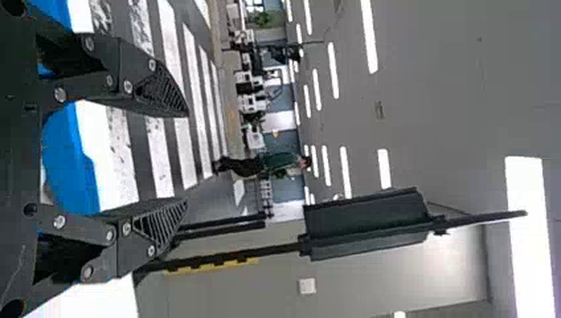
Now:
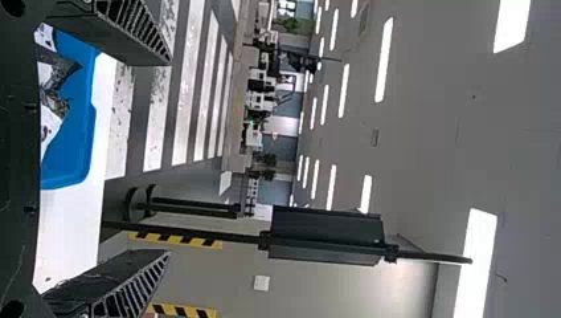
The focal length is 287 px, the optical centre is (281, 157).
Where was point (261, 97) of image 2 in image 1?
[252, 98]
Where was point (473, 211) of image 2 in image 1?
[509, 160]
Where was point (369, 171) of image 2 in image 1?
[383, 145]
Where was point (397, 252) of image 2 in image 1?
[446, 222]
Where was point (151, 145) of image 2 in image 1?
[159, 174]
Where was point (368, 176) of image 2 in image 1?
[382, 151]
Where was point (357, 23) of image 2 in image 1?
[331, 0]
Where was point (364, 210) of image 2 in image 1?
[387, 185]
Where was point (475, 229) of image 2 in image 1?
[517, 179]
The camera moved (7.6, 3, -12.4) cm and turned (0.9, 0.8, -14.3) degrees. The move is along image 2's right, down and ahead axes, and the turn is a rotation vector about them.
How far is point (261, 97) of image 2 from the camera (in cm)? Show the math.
Match in image 1: (252, 98)
Lens distortion: small
Corrected for the turn = (252, 98) rotated by (-0.9, -0.8, 14.3) degrees = (263, 97)
Shift in x = 263 - 261 = 2 px, too small to triangulate
Depth ≈ 868.6 cm
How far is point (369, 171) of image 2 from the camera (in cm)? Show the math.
Match in image 1: (383, 145)
Lens distortion: small
Corrected for the turn = (383, 145) rotated by (-0.9, -0.8, 14.3) degrees = (378, 174)
Shift in x = 378 - 369 = 9 px, too small to triangulate
Depth ≈ 427.5 cm
